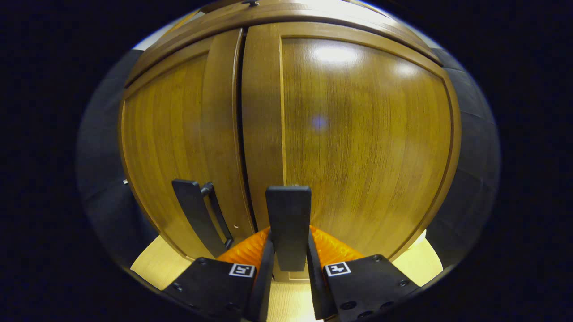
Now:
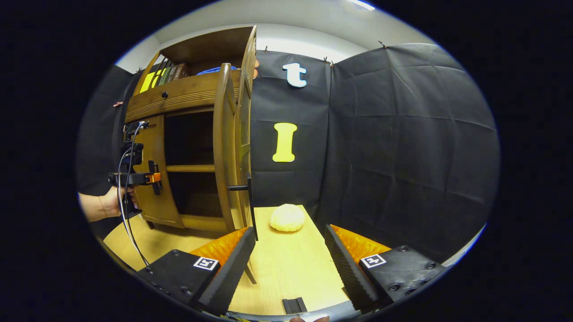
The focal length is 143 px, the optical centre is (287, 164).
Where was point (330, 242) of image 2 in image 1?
on the gripper
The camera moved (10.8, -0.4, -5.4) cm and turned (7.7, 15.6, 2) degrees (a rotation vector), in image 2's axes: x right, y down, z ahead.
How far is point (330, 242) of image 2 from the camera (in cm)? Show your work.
In image 1: it moves with the camera, so can't triangulate
Depth by eye ≈ 11.8 cm
